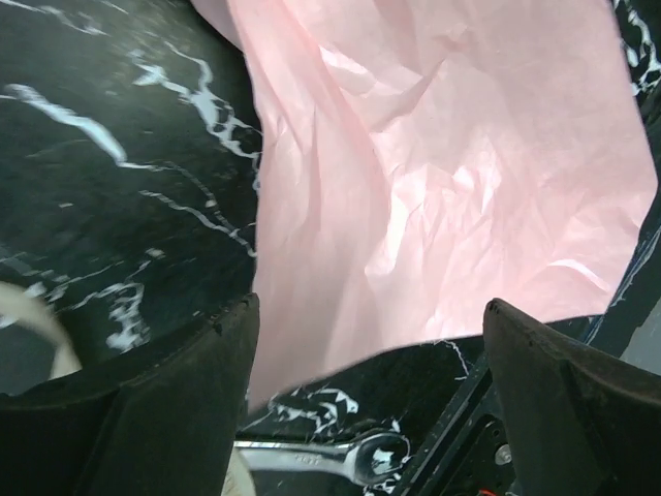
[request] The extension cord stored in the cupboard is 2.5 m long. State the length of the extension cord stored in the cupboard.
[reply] The extension cord is 2.5 m long.
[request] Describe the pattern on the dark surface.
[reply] It has irregular white veins like marble.
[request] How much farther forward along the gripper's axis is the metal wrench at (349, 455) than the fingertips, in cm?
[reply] Approx. 0.7 cm.
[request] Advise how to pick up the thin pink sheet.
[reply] Pinch it gently by an edge or a raised fold and lift slowly so it doesn't tear.
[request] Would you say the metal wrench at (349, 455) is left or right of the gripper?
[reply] Left.
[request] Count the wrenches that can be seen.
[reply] There is one wrench in view.
